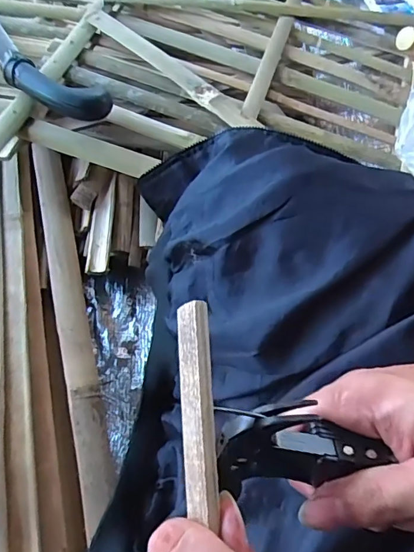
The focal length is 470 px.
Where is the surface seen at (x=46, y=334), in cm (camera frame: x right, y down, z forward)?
(-16.7, 6.1, 48.3)

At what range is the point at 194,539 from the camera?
0.533 feet

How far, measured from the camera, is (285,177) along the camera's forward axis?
40.2cm

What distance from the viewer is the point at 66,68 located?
56.8 cm

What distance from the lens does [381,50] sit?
712 millimetres

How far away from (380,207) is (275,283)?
10.4 centimetres

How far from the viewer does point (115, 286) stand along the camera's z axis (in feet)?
1.902

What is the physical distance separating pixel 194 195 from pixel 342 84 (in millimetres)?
336

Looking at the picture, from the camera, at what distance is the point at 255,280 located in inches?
15.19

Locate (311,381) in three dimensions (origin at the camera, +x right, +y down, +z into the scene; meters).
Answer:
(0.077, 0.078, 0.354)

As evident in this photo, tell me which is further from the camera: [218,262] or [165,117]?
[165,117]

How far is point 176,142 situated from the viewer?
0.557 m

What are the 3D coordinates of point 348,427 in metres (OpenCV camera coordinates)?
(0.063, 0.068, 0.217)

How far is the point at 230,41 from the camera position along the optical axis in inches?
25.98

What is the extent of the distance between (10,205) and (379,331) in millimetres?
405

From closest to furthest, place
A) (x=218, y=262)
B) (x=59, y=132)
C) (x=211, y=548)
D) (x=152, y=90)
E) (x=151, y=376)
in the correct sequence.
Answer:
(x=211, y=548)
(x=218, y=262)
(x=151, y=376)
(x=59, y=132)
(x=152, y=90)

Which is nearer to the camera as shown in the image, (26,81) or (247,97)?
(26,81)

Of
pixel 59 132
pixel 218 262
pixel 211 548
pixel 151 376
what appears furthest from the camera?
pixel 59 132

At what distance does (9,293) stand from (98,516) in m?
0.229

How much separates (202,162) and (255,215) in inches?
5.93

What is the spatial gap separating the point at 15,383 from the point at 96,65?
399mm

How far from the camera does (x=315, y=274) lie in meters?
0.362

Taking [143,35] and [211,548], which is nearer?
[211,548]
